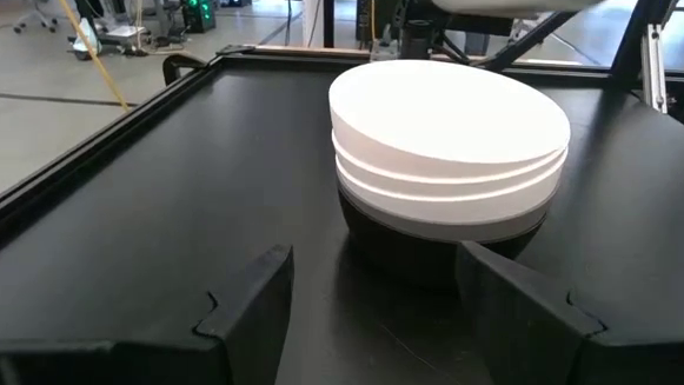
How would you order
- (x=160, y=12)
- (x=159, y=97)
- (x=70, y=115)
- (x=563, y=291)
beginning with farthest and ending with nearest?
(x=160, y=12)
(x=70, y=115)
(x=159, y=97)
(x=563, y=291)

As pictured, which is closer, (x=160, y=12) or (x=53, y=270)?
(x=53, y=270)

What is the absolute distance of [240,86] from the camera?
630 millimetres

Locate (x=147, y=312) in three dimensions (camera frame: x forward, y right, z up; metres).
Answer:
(0.257, -0.133, -0.082)

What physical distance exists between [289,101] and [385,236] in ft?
1.248

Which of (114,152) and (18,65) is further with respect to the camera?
(18,65)

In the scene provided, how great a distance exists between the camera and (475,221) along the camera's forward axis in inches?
8.82

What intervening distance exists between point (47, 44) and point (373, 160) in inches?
225.16

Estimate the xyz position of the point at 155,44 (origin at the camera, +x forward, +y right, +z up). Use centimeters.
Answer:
(445.0, -218.3, 174.1)

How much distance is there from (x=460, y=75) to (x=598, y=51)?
11.320 feet

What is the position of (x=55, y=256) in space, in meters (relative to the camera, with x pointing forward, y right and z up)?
(0.301, -0.229, -0.051)

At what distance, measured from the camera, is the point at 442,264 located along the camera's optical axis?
251mm

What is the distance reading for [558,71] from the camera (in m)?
0.695

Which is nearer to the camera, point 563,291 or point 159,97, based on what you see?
point 563,291

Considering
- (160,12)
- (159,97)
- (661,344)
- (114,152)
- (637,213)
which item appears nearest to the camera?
(661,344)

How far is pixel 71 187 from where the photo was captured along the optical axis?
38.0 centimetres

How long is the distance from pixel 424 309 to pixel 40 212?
0.350 metres

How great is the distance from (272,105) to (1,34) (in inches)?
241.36

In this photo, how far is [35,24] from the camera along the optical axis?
16.596 feet

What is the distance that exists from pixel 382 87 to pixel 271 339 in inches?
9.00

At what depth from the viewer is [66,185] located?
382mm

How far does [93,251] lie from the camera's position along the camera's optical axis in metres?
0.306

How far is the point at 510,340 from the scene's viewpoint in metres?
0.079
